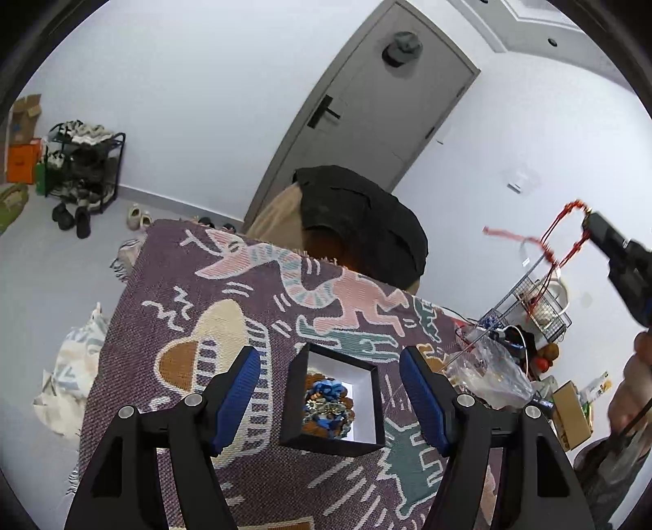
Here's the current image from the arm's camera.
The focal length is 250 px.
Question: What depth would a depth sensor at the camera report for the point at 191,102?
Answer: Approx. 1.02 m.

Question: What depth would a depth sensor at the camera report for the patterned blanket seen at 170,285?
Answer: Approx. 0.29 m.

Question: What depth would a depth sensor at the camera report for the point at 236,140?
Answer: Approx. 1.28 m.

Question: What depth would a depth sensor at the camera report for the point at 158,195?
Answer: Approx. 1.37 m.

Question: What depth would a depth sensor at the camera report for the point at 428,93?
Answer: Approx. 1.25 m.

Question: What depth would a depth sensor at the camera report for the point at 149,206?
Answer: Approx. 1.36 m.

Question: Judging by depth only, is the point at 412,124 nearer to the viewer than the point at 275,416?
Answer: No.

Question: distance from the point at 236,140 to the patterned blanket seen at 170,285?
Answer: Approx. 1.37 m.

